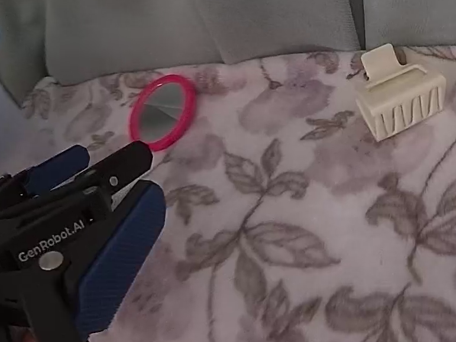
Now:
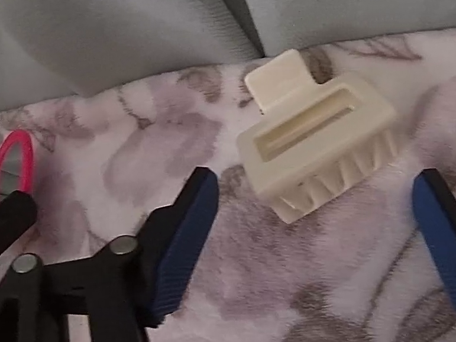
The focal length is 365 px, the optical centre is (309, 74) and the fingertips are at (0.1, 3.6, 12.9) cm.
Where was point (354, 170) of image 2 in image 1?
[419, 112]
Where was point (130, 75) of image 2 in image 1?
[268, 52]
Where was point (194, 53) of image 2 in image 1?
[321, 41]
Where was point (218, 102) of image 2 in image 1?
[334, 74]
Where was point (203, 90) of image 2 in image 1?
[325, 65]
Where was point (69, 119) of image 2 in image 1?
[210, 78]
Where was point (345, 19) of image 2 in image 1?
[417, 33]
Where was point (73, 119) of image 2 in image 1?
[214, 79]
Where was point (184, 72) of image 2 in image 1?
[311, 53]
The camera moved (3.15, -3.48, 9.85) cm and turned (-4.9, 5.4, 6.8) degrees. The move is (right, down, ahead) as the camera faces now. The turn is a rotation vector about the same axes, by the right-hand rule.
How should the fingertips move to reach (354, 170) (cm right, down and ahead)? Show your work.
Same point in image 1: (419, 112)
Lens distortion: small
With the camera's turn undone = (419, 112) rotated by (4.9, -5.4, -6.8) degrees = (384, 69)
Shift in y = 69 - 170 = -101 px
Pixels from centre = 69 - 74 = -5 px
Depth = (focal length * move down - pixels from centre * move ahead) / shift = (365 * (-3.48) - (-5) * 9.85) / (-101) = (-1270.2 - (-49.25)) / (-101) = -1220.95 / (-101) = 12.1 cm
Right of the camera = (x - centre x) * depth / focal length = (354 - 309) * 12.1 / 365 = 1.5 cm
Down from the camera = (y - centre y) * depth / focal length = (170 - 74) * 12.1 / 365 = 3.2 cm
Offset = (right, down, depth) - fingertips = (1.5, 3.2, 12.1) - (0.1, 3.6, 12.9) = (1.4, -0.4, -0.8) cm
Between the fingers? yes
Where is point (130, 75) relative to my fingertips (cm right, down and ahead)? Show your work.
Same point in image 1: (268, 52)
Lens distortion: too large to triangulate
Depth: about 16.1 cm
Right of the camera: about -8.7 cm
Down from the camera: about 0.1 cm
Offset = (right, down, depth) - fingertips = (-8.7, 0.1, 16.1) - (0.1, 3.6, 12.9) = (-8.8, -3.5, 3.2) cm
Between the fingers? no
